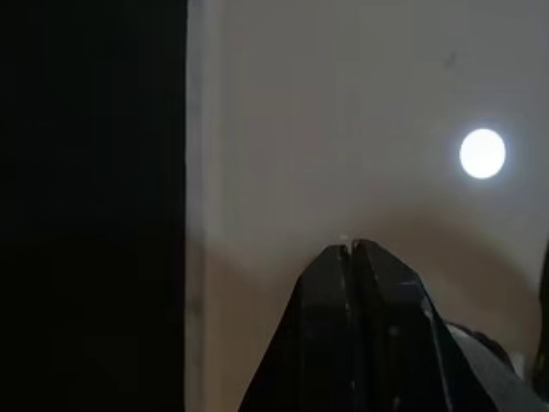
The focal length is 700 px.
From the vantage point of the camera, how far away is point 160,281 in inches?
23.39

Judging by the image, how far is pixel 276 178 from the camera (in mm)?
599

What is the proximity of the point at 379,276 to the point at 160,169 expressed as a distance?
1.687ft

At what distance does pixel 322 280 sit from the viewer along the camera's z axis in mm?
91

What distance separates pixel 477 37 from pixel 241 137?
0.223 meters

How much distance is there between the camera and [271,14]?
0.591m

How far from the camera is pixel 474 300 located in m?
0.619

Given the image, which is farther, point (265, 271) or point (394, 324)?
point (265, 271)

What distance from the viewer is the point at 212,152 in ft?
1.943

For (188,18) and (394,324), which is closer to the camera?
(394,324)

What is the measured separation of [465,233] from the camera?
24.21 inches

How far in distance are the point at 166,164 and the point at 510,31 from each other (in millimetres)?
319

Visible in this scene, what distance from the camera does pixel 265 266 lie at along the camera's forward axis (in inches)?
23.71

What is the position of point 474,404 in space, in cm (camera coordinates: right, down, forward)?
(2.0, 2.0, 7.1)

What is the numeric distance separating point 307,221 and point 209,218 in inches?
3.26

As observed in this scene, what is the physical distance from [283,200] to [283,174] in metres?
0.022

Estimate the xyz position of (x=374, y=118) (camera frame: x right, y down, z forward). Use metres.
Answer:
(0.086, -0.075, 0.604)

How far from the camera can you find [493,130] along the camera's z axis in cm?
61.3

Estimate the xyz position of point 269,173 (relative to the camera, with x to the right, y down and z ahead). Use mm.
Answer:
(-3, -27, 598)

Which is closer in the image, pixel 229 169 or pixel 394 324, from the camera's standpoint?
pixel 394 324

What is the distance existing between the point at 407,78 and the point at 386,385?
0.559 metres
